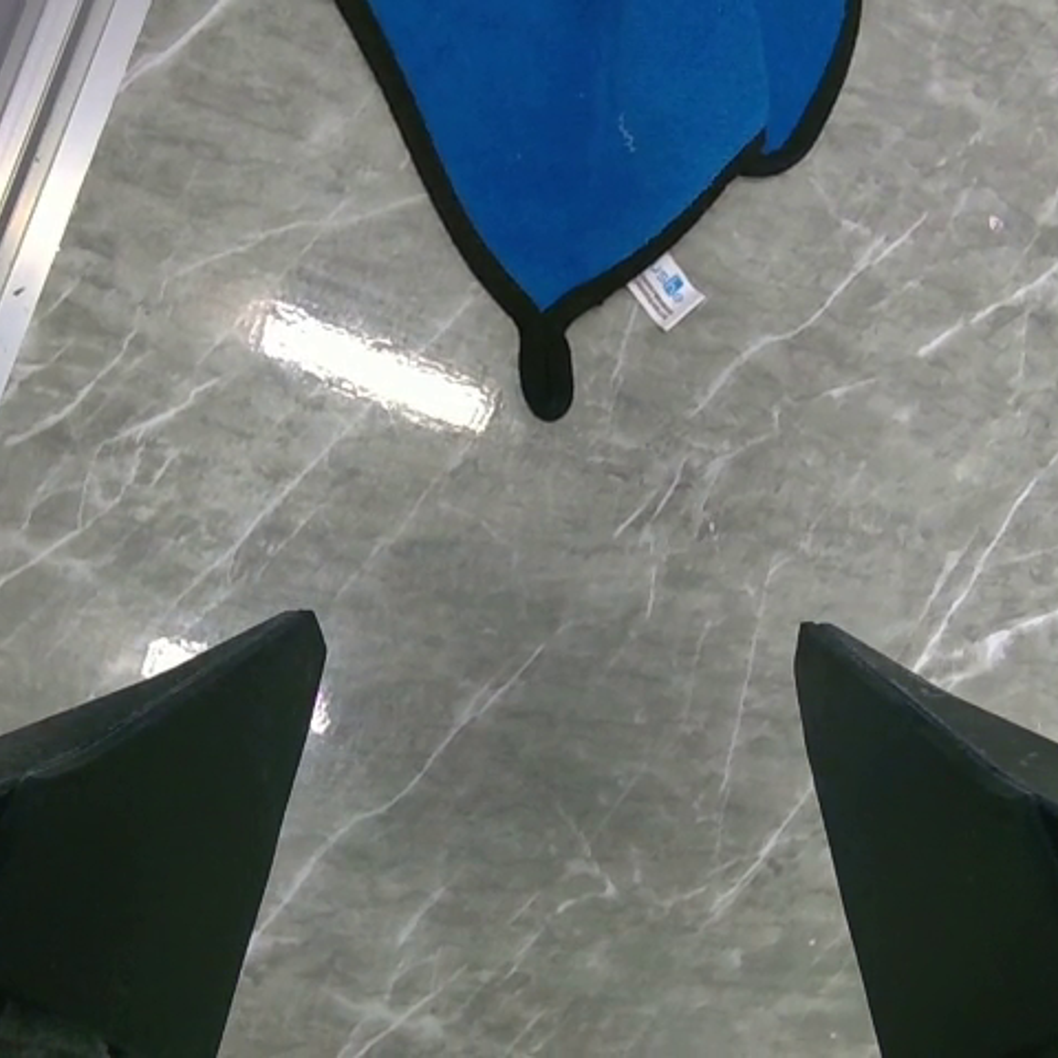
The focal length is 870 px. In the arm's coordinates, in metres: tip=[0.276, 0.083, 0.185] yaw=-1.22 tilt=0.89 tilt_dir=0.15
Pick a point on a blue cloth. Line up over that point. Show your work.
Blue cloth: at (576, 131)
Where the gripper would land: (462, 574)
Offset right in the image ≈ 0.038 m
Offset up in the image ≈ 0.162 m
Image right, in the arm's axes = (cos(yaw), sin(yaw)) = (cos(-1.22), sin(-1.22)) = (0.344, -0.939)
Image up, in the arm's axes = (-sin(yaw), cos(yaw)) = (0.939, 0.344)
Move = offset right × image right + offset up × image up = 0.038 × (0.344, -0.939) + 0.162 × (0.939, 0.344) = (0.165, 0.020) m
New position = tip + move = (0.276, 0.083) + (0.165, 0.020) = (0.441, 0.103) m
Length of the move = √(0.165² + 0.020²) = 0.166 m
Lined up before the move (within 0.02 m)? 0.166 ≥ 0.02, so no
